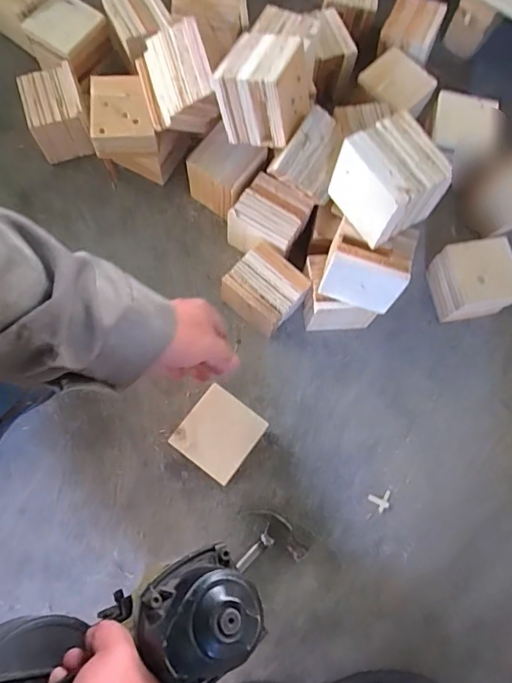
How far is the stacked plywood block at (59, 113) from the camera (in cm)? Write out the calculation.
Edge pixels: (43, 70), (71, 160)
Real span ≈ 14.3 cm
Span in the image = √((71 - 43)² + (160 - 70)²) = 94 px
Focal length ≈ 480 px
Distance from the camera = focal length · real span / span in the image = 480 · 14.3 / 94 = 73.0 cm
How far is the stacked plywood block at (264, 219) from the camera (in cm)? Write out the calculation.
Edge pixels: (287, 184), (242, 253)
Real span ≈ 11.9 cm
Span in the image = √((287 - 242)² + (253 - 184)²) = 82 px
Distance from the camera = focal length · real span / span in the image = 480 · 11.9 / 82 = 69.7 cm
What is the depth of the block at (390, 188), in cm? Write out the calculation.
Edge pixels: (343, 216), (438, 147)
Real span ≈ 13.1 cm
Span in the image = √((438 - 343)² + (216 - 147)²) = 117 px
Distance from the camera = focal length · real span / span in the image = 480 · 13.1 / 117 = 53.7 cm
